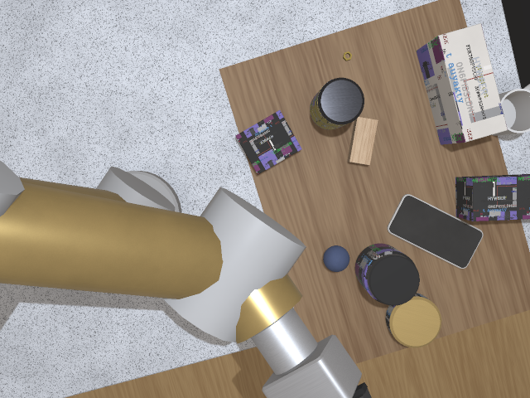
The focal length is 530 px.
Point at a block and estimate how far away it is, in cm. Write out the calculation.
Pixel: (362, 141)
Endpoints: (358, 162), (366, 118)
Span in the image = sqrt((366 - 358)^2 + (162 - 118)^2) = 45 px
Actual span: about 7.1 cm
Depth = focal length * actual span / span in the image = 530 * 7.1 / 45 = 83.6 cm
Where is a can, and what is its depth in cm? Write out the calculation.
Pixel: (337, 104)
Endpoints: (321, 88), (353, 120)
Span in the image = sqrt((353 - 321)^2 + (120 - 88)^2) = 45 px
Actual span: about 6.3 cm
Depth = focal length * actual span / span in the image = 530 * 6.3 / 45 = 74.2 cm
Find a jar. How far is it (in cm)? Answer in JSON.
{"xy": [387, 274], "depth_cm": 78.2}
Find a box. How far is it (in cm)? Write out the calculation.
Pixel: (268, 142)
Endpoints: (247, 154), (291, 129)
Span in the image = sqrt((291 - 247)^2 + (154 - 129)^2) = 51 px
Actual span: about 8.0 cm
Depth = focal length * actual span / span in the image = 530 * 8.0 / 51 = 83.1 cm
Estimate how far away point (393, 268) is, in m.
0.78
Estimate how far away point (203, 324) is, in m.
0.50
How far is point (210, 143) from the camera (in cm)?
86.7
